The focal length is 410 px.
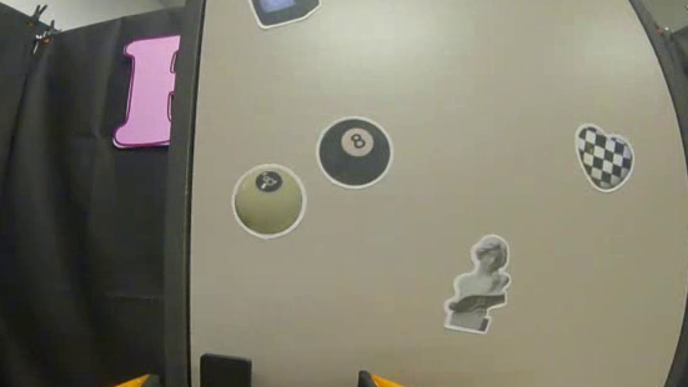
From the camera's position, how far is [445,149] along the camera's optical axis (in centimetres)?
23.3

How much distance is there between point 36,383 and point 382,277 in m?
0.908

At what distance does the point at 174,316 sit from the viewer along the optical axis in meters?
0.222

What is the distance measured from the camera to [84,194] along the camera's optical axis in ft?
2.382

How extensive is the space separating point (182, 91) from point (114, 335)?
0.685 meters

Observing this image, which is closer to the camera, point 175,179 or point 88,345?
point 175,179

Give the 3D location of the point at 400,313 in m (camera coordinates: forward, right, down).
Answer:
(0.218, 0.034, 0.077)

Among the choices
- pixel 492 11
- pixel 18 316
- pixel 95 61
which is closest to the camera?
pixel 492 11

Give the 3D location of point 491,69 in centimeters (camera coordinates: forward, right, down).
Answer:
(24.0, 10.1, -9.2)

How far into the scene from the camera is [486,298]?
21.6cm

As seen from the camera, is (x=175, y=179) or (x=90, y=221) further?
(x=90, y=221)

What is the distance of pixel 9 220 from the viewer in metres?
0.662

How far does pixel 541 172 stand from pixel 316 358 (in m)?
0.185

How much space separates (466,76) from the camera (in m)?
0.240

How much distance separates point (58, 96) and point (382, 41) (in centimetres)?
90.1

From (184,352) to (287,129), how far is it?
0.565 ft

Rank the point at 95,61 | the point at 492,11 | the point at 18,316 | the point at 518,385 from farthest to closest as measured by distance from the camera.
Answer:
1. the point at 95,61
2. the point at 18,316
3. the point at 492,11
4. the point at 518,385

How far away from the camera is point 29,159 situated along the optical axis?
0.705 meters

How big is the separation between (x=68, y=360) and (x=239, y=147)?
31.04 inches

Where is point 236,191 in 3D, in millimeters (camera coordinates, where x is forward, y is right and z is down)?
(235, -65, -2)

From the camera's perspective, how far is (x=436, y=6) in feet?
0.822

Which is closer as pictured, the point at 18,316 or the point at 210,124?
the point at 210,124

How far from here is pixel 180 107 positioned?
0.248 m
